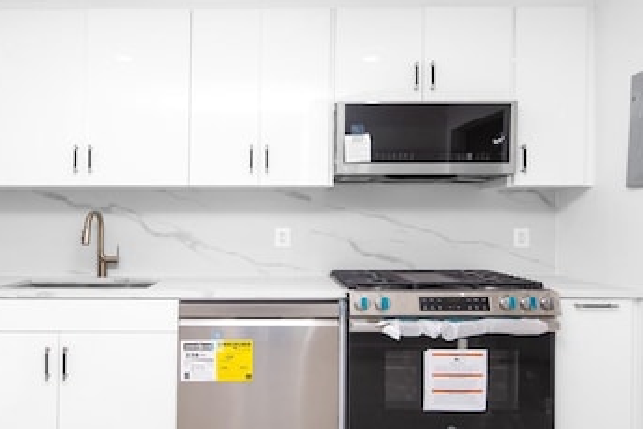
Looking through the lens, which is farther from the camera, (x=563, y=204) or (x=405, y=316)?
(x=563, y=204)

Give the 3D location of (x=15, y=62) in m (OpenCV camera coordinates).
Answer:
(-1.50, -0.74, 2.52)

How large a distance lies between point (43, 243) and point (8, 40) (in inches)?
41.7

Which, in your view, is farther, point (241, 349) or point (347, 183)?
point (347, 183)

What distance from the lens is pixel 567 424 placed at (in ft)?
7.99

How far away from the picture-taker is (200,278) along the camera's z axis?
2.80 metres

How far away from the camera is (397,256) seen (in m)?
2.99

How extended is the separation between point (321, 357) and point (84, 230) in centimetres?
139

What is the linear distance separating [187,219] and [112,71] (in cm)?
85

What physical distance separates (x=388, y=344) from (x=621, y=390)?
1.07 m

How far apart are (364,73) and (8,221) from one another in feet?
6.77

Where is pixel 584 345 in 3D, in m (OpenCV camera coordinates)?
(1.14, 0.58, 2.44)

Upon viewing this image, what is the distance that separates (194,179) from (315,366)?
1.05 m

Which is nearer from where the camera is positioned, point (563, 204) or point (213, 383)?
point (213, 383)

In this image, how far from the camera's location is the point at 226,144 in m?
2.59

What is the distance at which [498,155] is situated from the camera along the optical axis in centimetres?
259

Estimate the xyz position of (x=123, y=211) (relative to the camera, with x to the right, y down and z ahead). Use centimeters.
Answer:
(-109, -1, 288)

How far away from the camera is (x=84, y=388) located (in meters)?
2.25

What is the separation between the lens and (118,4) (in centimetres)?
258

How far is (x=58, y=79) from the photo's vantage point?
254 cm

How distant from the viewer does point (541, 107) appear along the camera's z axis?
2.71 m
